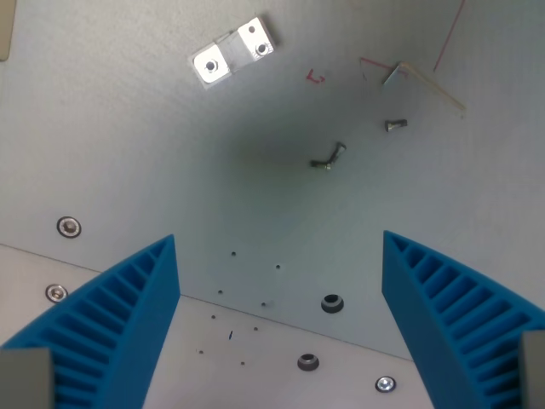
the small bent screw at (335, 153) depth value = 36 centimeters
the shiny metal bracket at (232, 52) depth value = 31 centimeters
pixel (435, 123) depth value = 36 centimeters
the short bolt at (395, 125) depth value = 36 centimeters
the grey metal table at (128, 153) depth value = 36 centimeters
pixel (145, 158) depth value = 37 centimeters
camera-to-pixel (359, 44) distance = 34 centimeters
Euclidean the shiny metal bracket at (232, 52)–pixel (359, 44) = 8 centimeters
